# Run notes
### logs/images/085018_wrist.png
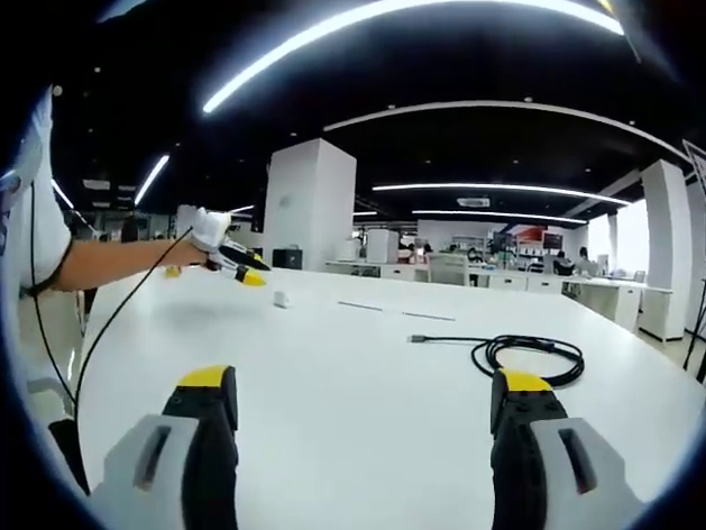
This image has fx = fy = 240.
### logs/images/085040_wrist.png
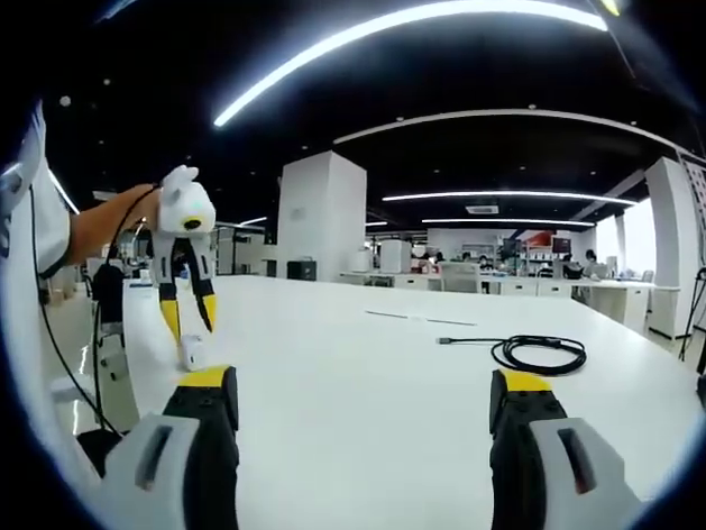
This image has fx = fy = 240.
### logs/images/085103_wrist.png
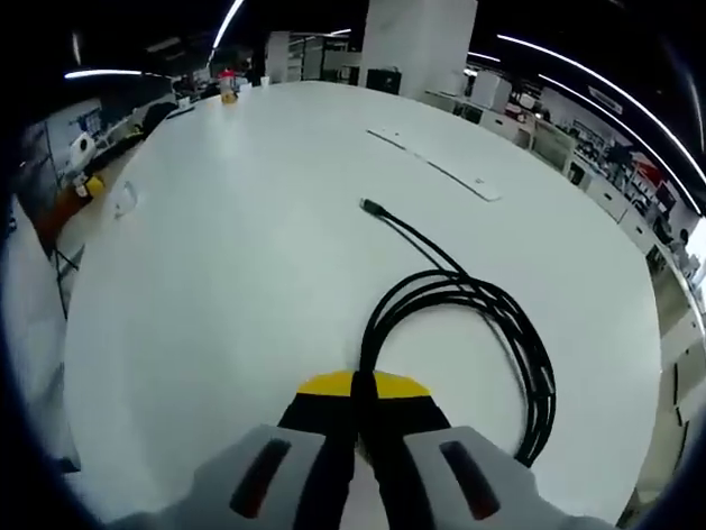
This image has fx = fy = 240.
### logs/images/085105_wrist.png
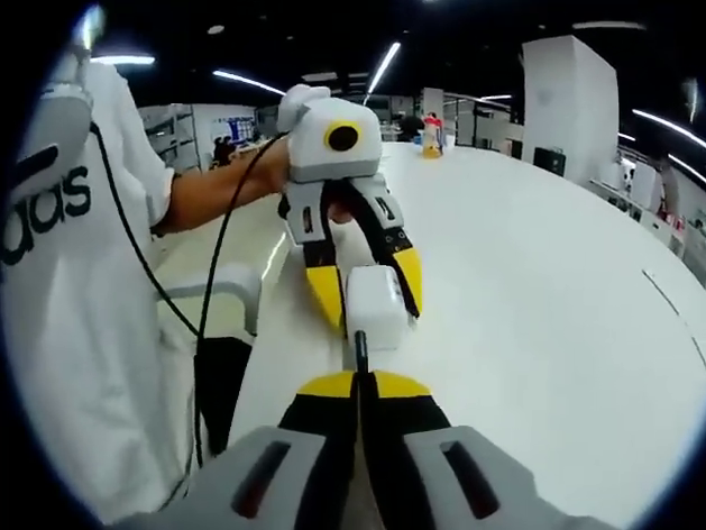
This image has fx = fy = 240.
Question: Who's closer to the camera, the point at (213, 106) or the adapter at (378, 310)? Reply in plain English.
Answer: Measured from the camera, the closer of the point at (213, 106) and the adapter at (378, 310) is the adapter at (378, 310).

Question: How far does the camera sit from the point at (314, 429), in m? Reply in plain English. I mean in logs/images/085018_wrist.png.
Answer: The point at (314, 429) is at a depth of 0.15 m.

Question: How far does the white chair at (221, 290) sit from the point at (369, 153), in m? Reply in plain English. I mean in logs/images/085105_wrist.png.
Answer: The distance of the point at (369, 153) from the white chair at (221, 290) is about 0.33 m.

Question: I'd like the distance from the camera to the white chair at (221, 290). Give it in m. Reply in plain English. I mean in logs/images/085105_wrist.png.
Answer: The white chair at (221, 290) lies at roughly 0.36 m from the camera.

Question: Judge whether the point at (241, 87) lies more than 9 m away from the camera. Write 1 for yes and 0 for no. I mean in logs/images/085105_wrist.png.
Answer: 0

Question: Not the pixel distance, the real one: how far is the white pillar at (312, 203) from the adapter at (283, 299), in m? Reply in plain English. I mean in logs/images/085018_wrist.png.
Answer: The 3D distance between the white pillar at (312, 203) and the adapter at (283, 299) comes to 2.96 m.

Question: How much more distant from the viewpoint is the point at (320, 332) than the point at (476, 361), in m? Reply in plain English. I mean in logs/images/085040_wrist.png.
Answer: With the point at (476, 361) set to zero depth, the point at (320, 332) sits at 0.16 m.

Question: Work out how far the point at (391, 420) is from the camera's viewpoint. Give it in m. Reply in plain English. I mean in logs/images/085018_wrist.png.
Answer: Looking through the camera, the point at (391, 420) is about 0.16 m away.

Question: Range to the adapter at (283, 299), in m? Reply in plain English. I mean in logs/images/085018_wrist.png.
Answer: Measured from the camera, the adapter at (283, 299) is 0.53 m away.

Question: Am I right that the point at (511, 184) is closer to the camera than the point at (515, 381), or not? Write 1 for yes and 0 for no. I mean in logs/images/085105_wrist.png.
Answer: 0

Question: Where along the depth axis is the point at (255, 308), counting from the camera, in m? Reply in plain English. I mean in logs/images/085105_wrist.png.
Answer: The range from the camera to the point at (255, 308) is 0.38 m.

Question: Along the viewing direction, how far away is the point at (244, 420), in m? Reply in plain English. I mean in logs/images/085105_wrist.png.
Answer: Measured from the camera, the point at (244, 420) is 0.10 m away.

